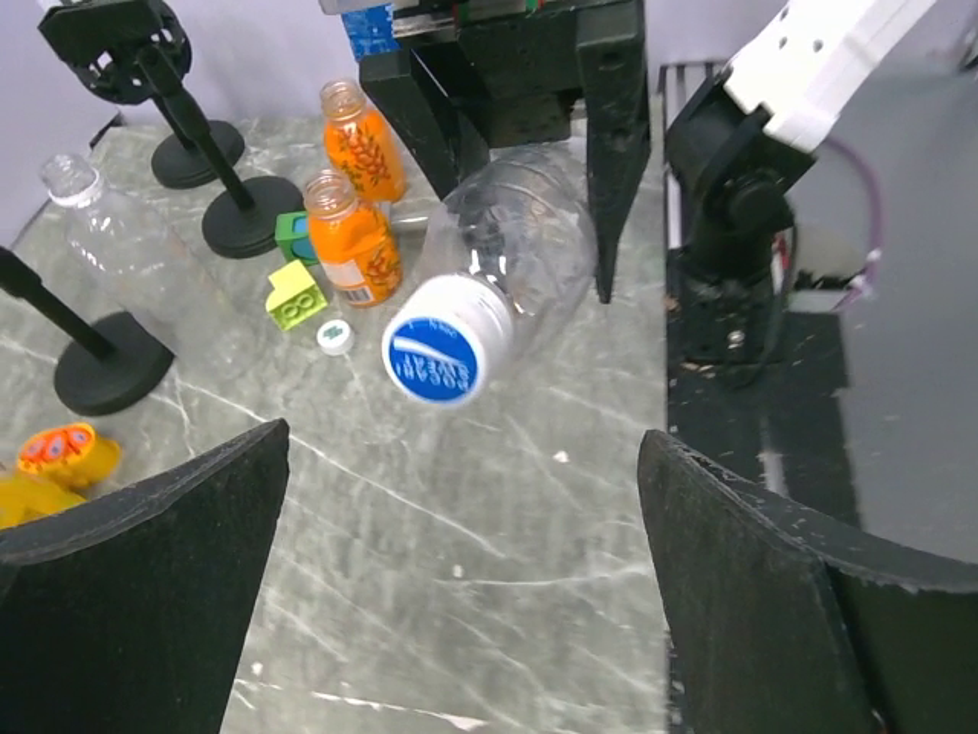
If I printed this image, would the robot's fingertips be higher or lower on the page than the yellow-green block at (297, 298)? lower
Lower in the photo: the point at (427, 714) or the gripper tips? the point at (427, 714)
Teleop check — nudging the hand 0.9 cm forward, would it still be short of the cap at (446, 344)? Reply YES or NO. YES
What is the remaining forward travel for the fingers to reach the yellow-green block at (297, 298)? around 29.9 cm
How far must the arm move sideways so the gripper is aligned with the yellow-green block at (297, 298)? left 16.5 cm
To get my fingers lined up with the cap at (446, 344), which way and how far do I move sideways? left 0.4 cm
